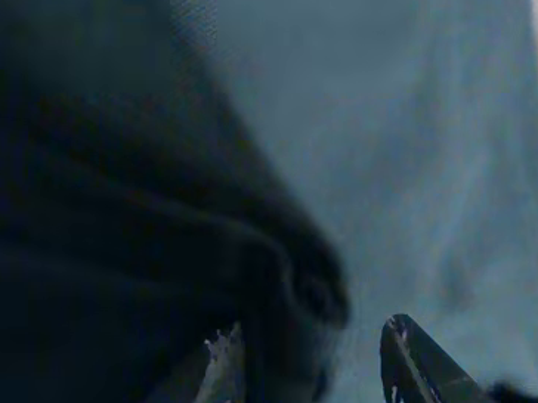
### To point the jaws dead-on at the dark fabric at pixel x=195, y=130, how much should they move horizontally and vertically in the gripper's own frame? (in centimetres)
The gripper should go 2.2 centimetres left and 3.8 centimetres up.

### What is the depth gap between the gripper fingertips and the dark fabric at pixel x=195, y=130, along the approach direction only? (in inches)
Approx. 0.6 inches.

